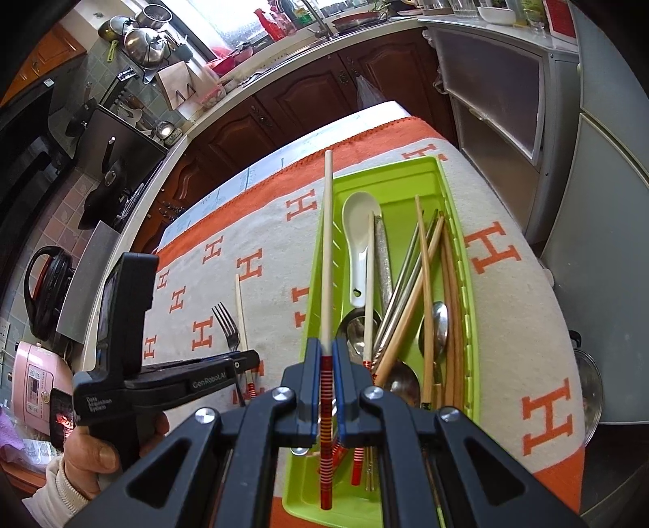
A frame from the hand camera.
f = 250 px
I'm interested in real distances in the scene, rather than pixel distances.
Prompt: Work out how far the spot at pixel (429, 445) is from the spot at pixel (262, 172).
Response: The real-world distance between the spot at pixel (429, 445) and the spot at pixel (262, 172) is approximately 48.6 cm.

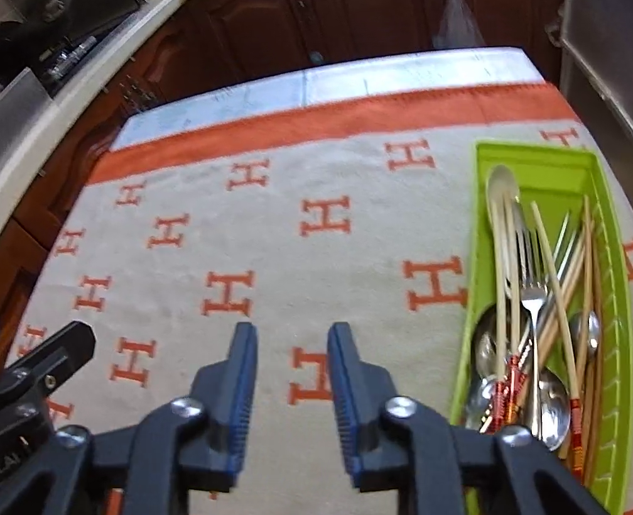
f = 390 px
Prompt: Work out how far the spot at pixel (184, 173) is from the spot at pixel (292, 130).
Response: The real-world distance between the spot at pixel (184, 173) and the spot at pixel (292, 130) is approximately 14.4 cm.

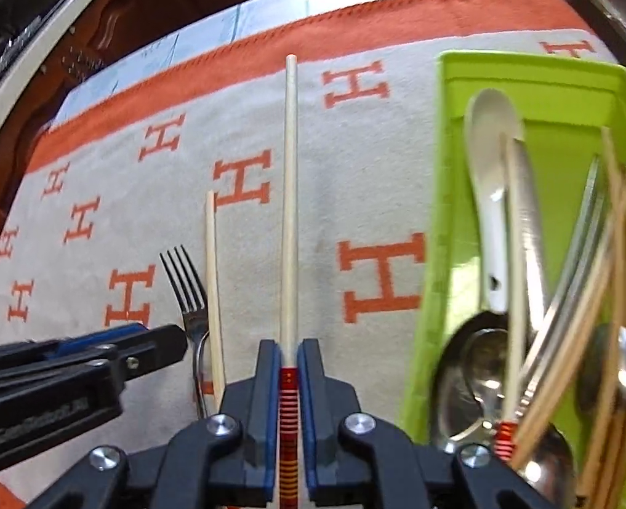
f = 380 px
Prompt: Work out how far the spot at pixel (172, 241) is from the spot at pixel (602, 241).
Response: The real-world distance between the spot at pixel (172, 241) and the spot at pixel (602, 241) is approximately 25.8 cm.

